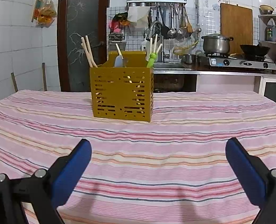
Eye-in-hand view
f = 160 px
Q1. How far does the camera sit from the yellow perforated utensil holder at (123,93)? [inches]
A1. 15.2

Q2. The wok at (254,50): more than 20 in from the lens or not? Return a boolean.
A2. True

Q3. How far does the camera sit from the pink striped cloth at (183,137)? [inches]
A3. 12.3

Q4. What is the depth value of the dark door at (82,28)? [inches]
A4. 61.7

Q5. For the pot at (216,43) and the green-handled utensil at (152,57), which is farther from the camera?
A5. pot

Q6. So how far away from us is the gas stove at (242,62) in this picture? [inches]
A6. 42.4

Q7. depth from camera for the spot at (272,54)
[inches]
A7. 54.1

